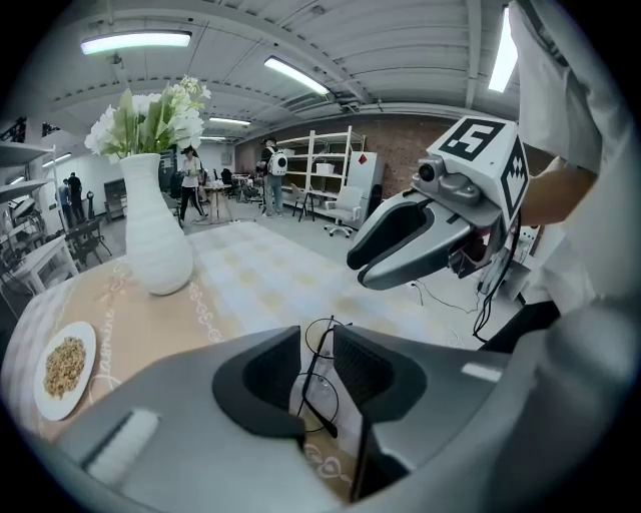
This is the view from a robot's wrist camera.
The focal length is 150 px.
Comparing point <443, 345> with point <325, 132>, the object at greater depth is point <325, 132>.
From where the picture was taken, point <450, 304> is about 131.4 centimetres away.
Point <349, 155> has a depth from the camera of 273.7 centimetres.
